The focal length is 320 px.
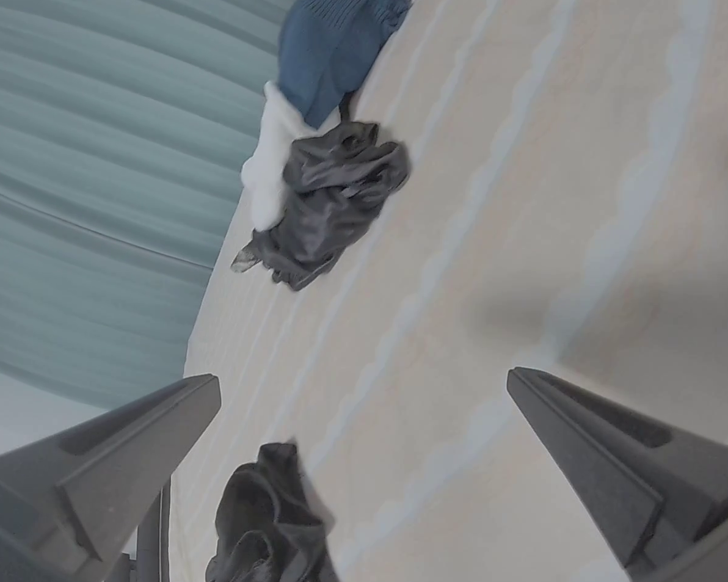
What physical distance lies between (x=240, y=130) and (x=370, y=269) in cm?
145.5

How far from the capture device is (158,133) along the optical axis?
1.203 metres

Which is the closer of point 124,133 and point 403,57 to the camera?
point 403,57

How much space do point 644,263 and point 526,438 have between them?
7.6 centimetres

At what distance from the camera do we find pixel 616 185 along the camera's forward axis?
9.6 centimetres

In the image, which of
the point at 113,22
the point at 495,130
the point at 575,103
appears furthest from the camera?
the point at 113,22

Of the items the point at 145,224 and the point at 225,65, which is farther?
the point at 145,224

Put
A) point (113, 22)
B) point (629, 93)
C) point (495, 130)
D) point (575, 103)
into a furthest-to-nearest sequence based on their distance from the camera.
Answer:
point (113, 22) > point (495, 130) > point (575, 103) > point (629, 93)

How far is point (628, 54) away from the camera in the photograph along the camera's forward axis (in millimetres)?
87

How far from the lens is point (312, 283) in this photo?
0.326 metres

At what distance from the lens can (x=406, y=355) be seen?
18.5cm

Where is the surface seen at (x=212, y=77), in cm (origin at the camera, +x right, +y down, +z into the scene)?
(-70.4, -94.6, 114.0)

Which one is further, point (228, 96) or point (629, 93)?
point (228, 96)

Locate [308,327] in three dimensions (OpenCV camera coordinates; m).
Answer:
(-0.054, 0.036, 0.308)

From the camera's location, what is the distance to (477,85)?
0.552 feet

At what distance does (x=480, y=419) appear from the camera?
13.4cm

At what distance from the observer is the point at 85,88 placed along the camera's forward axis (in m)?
0.941

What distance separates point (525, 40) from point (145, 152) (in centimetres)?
167.5

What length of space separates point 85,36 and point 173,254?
1.209m

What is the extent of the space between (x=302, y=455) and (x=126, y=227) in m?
1.724

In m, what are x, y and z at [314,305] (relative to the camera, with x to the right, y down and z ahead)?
(-0.047, 0.015, 0.307)

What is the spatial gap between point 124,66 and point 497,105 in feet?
5.433

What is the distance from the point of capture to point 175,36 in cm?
96.6
